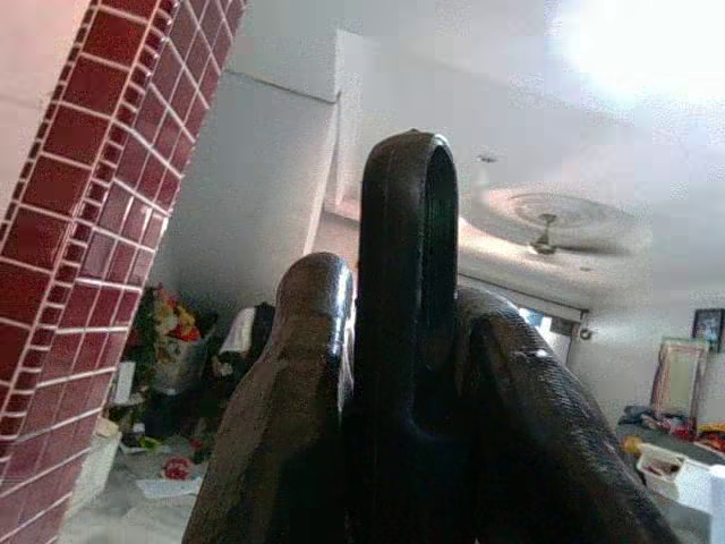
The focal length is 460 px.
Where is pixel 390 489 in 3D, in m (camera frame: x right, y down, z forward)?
(0.003, 0.031, 0.066)

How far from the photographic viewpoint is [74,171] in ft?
1.28

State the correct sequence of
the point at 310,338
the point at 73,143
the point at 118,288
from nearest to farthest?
the point at 310,338 → the point at 73,143 → the point at 118,288

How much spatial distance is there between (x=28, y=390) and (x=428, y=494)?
44.5 centimetres

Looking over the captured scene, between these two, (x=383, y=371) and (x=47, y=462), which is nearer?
(x=383, y=371)

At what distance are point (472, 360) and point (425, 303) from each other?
0.52 inches

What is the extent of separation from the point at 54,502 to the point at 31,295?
270mm

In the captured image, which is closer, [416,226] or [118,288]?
[416,226]

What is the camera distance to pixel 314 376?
0.199 ft

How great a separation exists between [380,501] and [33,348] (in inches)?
16.81

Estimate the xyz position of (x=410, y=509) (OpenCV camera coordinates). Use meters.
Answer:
(0.006, 0.034, 0.066)

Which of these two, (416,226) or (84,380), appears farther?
(84,380)

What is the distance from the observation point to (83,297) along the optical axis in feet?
1.40

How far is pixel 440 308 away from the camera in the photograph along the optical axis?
79 millimetres

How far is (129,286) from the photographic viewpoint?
0.51 metres

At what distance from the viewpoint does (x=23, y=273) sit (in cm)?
38.1

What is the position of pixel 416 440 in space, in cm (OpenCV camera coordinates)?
(0.7, 2.4, 6.6)

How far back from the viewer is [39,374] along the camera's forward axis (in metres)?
0.40

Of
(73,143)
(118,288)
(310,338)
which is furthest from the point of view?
(118,288)

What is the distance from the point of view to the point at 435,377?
2.96 inches

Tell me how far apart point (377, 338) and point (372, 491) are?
22mm

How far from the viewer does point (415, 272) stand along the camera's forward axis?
7.1cm
